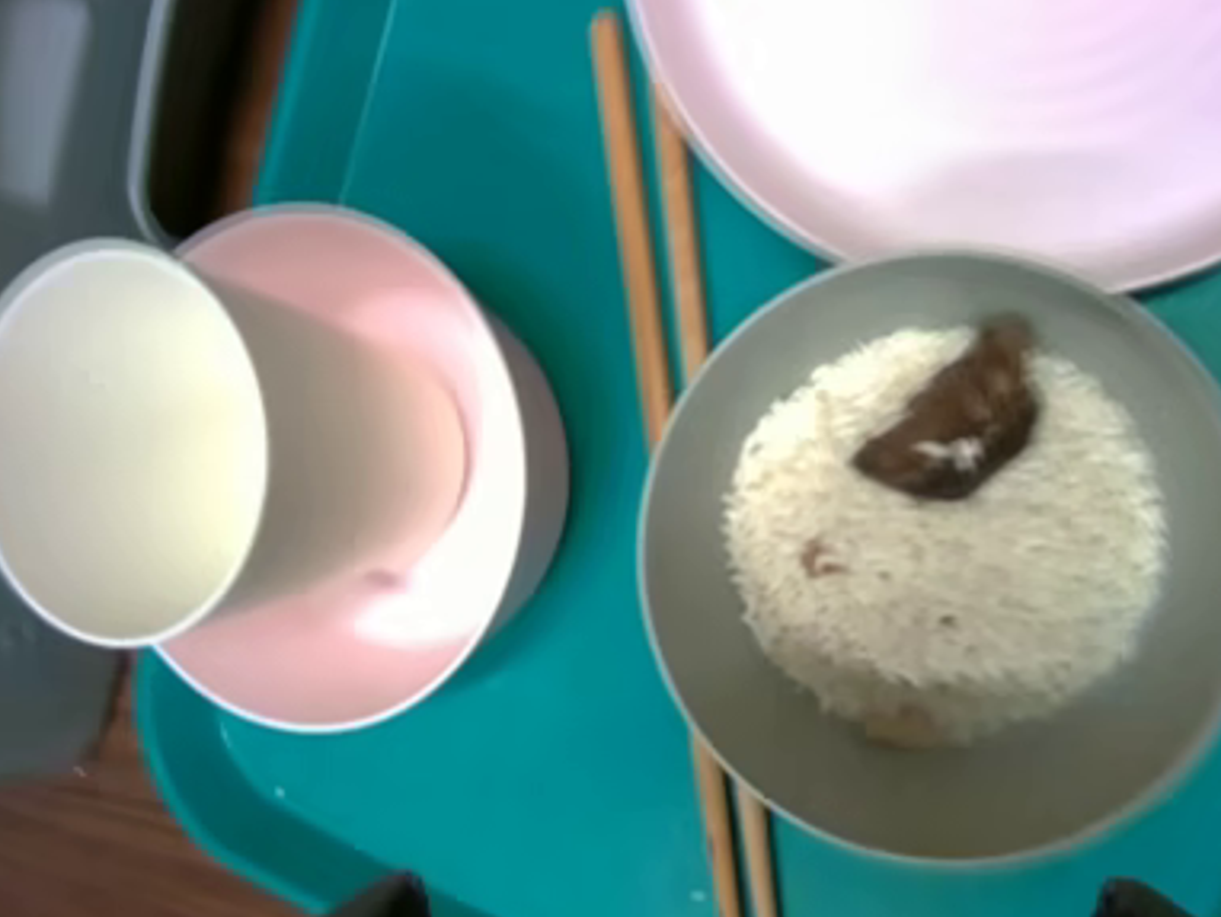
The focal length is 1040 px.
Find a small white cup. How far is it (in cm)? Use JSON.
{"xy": [212, 448], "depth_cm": 20.3}
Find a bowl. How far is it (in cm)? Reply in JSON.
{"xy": [1008, 797], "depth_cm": 21.7}
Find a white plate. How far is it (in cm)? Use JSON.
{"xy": [1107, 126], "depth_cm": 22.2}
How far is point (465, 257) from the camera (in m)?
0.272
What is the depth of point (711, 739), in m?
0.218
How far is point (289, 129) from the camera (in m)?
0.270
